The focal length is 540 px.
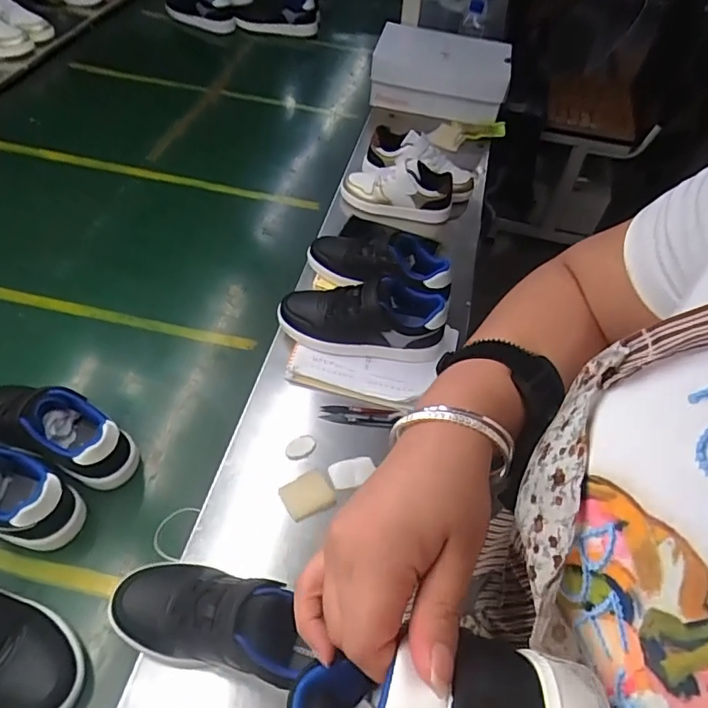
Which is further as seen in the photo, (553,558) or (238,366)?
(238,366)

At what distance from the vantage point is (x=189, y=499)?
25.38 inches

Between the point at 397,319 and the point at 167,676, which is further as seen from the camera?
the point at 397,319

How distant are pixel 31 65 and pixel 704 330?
4.746ft

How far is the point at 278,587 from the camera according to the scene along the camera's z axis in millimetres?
484

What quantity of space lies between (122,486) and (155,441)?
0.065 m

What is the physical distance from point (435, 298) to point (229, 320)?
315mm

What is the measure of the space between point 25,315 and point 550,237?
1595mm

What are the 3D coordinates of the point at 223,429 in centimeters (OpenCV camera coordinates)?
(-17.0, 9.8, 69.9)

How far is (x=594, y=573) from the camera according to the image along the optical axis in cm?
18.8

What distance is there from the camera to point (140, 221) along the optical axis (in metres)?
1.152

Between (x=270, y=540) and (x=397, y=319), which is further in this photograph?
(x=397, y=319)

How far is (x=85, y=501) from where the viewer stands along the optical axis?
61.3 centimetres

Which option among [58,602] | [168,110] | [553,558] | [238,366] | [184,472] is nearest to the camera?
[553,558]

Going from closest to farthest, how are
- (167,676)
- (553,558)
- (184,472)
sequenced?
(553,558) < (167,676) < (184,472)

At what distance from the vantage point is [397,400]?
2.272ft

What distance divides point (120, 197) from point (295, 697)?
1074 millimetres

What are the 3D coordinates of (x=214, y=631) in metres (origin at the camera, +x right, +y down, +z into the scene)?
(-0.117, 0.233, 0.451)

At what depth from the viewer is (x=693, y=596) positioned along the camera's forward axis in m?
0.161

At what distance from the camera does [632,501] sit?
7.28 inches

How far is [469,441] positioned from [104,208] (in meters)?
1.080

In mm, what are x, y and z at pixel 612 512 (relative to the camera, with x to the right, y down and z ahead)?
(91, 56, 189)

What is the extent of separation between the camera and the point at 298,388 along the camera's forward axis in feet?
2.311
